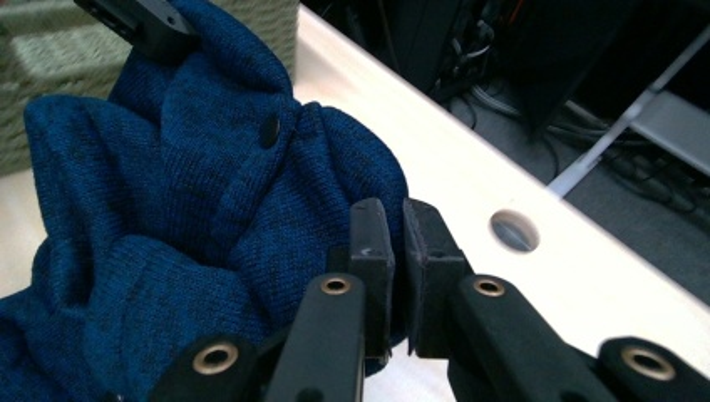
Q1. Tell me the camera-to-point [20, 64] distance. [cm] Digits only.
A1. 25.5

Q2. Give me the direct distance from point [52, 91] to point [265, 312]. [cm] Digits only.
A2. 29.8

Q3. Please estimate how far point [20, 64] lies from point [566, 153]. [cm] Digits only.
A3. 195.7

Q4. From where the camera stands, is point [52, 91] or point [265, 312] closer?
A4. point [265, 312]

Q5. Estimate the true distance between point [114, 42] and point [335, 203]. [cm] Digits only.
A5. 29.8

